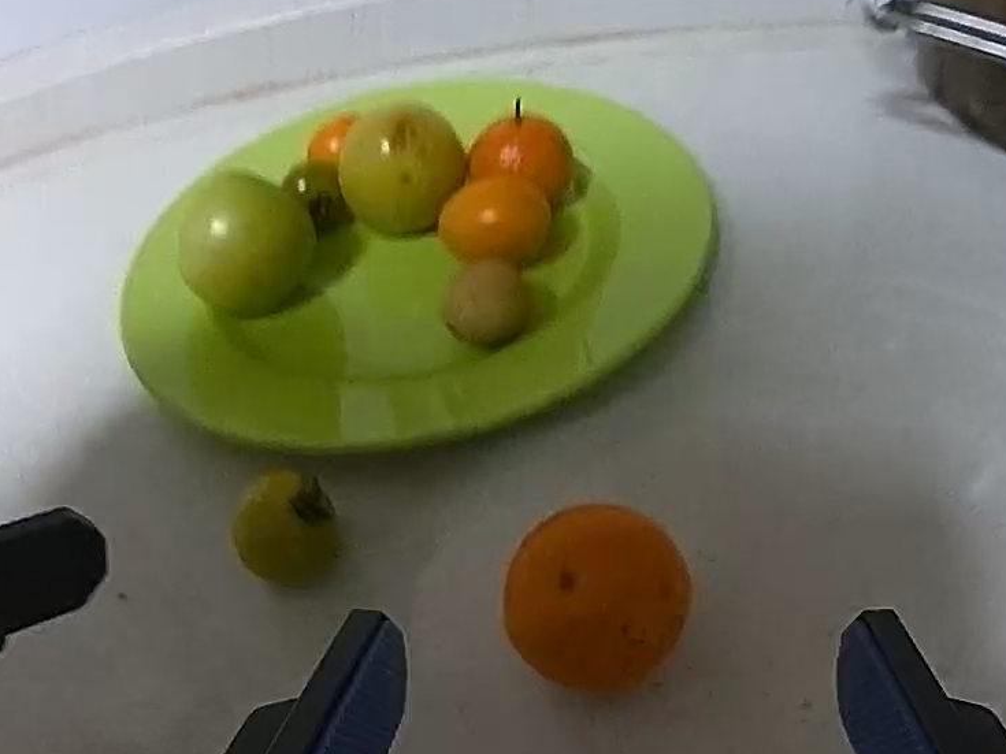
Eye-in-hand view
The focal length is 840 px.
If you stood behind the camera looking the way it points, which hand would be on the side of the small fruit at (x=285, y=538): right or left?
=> left
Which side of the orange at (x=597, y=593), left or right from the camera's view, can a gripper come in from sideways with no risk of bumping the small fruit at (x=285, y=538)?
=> right
